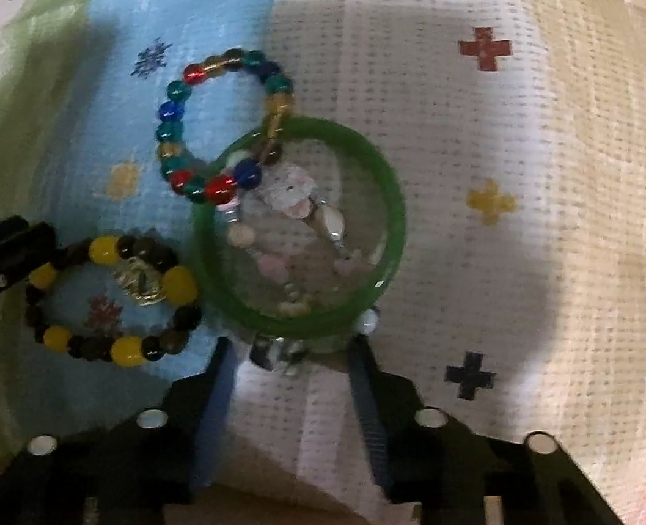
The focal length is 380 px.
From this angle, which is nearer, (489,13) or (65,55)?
(489,13)

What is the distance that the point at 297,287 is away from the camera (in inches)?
4.80

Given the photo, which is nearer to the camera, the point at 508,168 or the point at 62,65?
the point at 508,168

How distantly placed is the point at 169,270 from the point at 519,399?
0.426ft

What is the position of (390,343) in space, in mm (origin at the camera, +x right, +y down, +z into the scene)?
(22, 25, 116)

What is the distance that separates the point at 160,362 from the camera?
0.428 feet

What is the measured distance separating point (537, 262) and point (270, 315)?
9.0 centimetres

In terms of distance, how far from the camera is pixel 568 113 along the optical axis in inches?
4.29

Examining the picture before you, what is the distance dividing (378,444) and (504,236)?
0.076 meters

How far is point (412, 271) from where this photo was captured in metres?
0.116

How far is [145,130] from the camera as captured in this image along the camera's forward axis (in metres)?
0.137

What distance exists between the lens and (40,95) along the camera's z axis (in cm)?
14.9

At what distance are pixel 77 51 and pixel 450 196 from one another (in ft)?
0.654

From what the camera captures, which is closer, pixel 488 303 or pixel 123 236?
pixel 488 303

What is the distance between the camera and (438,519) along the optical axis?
0.050 meters

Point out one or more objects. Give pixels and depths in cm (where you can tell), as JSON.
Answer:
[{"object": "pale charm bracelet", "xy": [293, 201]}, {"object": "green bangle", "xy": [390, 189]}, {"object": "gold charm", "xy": [144, 284], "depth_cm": 13.0}, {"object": "patterned cloth", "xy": [574, 116], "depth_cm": 10.9}]

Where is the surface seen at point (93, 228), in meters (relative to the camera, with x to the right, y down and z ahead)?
(-0.097, -0.015, 0.138)

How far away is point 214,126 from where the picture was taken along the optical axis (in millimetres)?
131
